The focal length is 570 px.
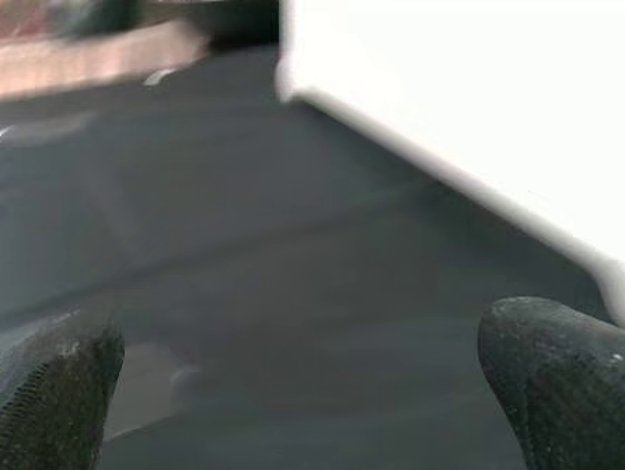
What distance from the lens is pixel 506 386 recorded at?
0.093 meters

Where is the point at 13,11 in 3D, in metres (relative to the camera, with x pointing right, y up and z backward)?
(-0.620, 0.463, -1.171)

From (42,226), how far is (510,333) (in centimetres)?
46.6

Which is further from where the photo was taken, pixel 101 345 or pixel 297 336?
pixel 297 336

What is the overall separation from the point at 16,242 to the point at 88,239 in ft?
0.206

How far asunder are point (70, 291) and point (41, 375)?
345mm

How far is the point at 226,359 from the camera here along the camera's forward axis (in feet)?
1.041

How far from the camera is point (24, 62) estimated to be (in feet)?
3.943

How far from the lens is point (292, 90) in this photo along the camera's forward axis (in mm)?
692

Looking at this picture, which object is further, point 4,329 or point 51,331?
point 4,329

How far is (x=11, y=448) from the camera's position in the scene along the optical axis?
6.2cm

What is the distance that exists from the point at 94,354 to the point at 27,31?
133.2 centimetres

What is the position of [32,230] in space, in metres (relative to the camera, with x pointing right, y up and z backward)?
(-0.237, 0.004, -0.474)

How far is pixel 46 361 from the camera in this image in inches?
2.94

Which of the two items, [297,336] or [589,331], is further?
[297,336]

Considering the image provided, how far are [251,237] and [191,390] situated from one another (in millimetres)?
168

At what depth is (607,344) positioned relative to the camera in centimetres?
7.9

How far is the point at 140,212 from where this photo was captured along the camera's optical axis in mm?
494

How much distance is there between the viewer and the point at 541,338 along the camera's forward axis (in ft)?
0.283

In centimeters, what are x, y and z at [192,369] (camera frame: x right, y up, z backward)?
(-6.5, -7.4, -31.1)

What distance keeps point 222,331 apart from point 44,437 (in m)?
0.276
